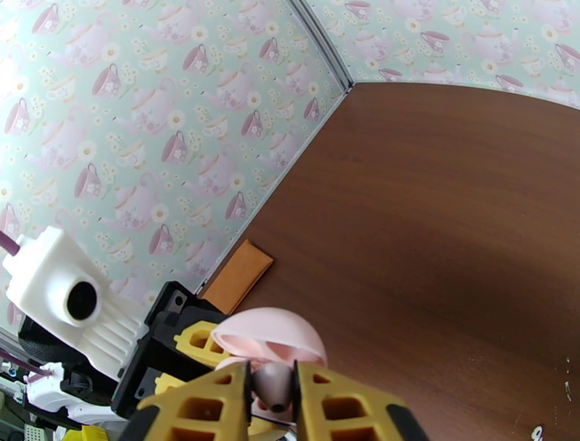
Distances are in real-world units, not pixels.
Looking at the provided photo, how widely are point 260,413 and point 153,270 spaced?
568 millimetres

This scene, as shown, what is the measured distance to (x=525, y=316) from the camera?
24.9 centimetres

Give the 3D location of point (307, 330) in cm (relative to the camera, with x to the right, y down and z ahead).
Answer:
(1.0, 3.6, 9.9)

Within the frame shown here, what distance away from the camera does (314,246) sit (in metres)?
0.507

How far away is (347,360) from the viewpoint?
36.0 cm

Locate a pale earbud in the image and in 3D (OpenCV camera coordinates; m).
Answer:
(272, 385), at (-0.001, 0.047, 0.080)

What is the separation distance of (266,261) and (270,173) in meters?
0.277

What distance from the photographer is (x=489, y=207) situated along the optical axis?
35.6 cm

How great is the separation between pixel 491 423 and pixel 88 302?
0.381 meters

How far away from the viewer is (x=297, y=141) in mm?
760

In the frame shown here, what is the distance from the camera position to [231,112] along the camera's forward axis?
0.629 m

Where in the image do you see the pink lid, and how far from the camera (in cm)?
(268, 336), 9.4 cm

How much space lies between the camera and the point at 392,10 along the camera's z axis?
0.500 meters

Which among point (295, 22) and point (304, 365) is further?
point (295, 22)

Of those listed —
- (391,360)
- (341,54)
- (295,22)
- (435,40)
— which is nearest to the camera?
(391,360)

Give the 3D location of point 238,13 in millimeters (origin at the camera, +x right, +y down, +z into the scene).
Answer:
(-88, -474, 563)

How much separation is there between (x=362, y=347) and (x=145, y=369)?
0.297 metres

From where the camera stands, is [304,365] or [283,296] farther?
[283,296]

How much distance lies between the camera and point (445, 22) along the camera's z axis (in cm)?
43.8
